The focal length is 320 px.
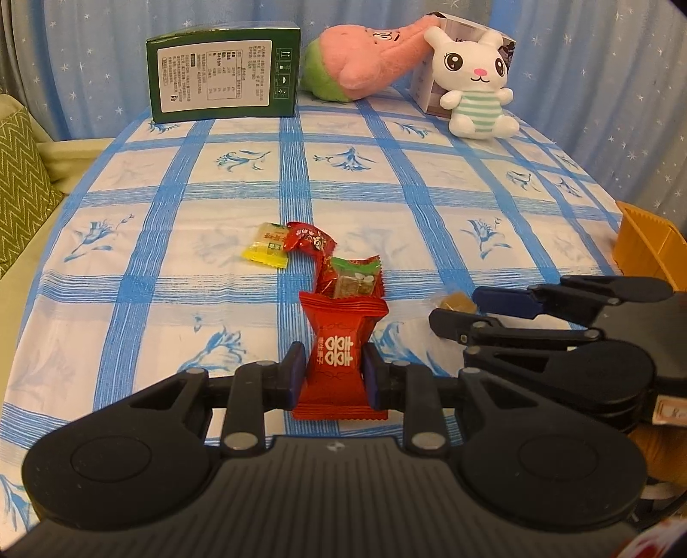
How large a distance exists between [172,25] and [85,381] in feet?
2.735

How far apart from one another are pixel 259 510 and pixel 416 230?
25.2cm

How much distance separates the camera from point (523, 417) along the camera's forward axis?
61 millimetres

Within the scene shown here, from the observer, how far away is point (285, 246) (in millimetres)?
222

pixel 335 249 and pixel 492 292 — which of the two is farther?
pixel 335 249

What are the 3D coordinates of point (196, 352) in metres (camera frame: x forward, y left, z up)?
(0.172, 0.081, -0.047)

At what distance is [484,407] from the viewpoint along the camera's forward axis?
0.225 feet

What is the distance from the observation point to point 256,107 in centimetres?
37.7

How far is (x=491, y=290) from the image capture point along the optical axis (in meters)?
0.196

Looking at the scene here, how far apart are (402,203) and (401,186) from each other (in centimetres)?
2.8

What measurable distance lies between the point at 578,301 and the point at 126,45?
106.8 cm

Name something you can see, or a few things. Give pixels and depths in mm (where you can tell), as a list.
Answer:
- orange bin (649,245)
- green-wrapped nut bar (357,278): 188 mm
- red candy packet (339,343): 138 mm
- checked tablecloth (429,202): 300 mm
- yellow candy (267,249): 222 mm
- white rabbit plush (476,86): 375 mm

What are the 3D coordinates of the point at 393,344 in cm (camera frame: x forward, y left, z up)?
(19.4, -3.6, -4.5)

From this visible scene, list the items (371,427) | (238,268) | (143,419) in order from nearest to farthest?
1. (143,419)
2. (371,427)
3. (238,268)

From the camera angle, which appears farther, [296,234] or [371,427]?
[296,234]

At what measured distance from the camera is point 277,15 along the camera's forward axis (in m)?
0.559

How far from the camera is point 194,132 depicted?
34.6 centimetres

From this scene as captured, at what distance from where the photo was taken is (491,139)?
1.487 feet
